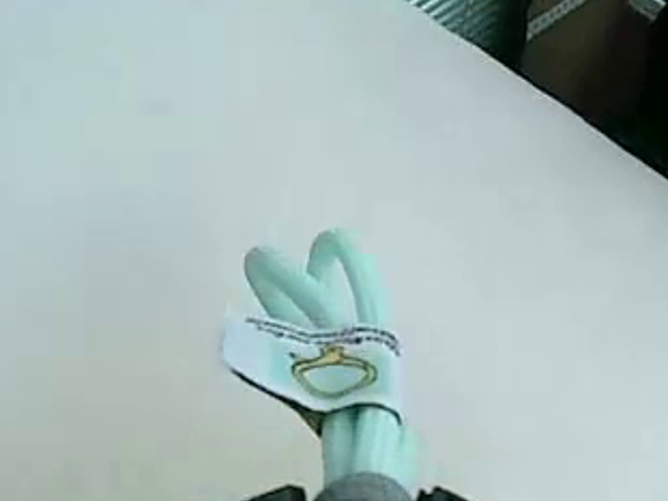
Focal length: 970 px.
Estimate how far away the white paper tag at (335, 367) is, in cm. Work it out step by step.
Actual size ~ 2.9 cm
Endpoints: (223, 359), (399, 373)
Size in pixels = sqrt((399 - 223)**2 + (373 - 359)**2) = 177 px
Depth = focal length * actual size / size in pixels = 970 * 2.9 / 177 = 15.9 cm
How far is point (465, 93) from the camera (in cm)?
51.0
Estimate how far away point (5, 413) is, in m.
0.39
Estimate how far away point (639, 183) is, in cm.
49.3
